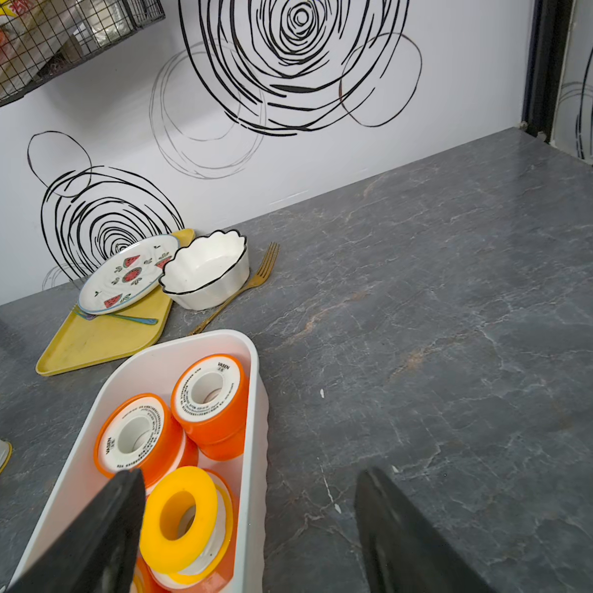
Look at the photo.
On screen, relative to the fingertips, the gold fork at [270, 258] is higher.
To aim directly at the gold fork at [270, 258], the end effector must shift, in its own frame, down.
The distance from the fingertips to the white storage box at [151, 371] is 10.7 inches.
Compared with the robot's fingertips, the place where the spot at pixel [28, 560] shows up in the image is lower.
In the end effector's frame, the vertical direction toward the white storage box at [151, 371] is down.
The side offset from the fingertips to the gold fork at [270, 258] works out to 1.0 inches to the right.
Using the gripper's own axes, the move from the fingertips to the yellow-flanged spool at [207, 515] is 1.1 inches to the left, 4.8 inches down and 2.7 inches forward.
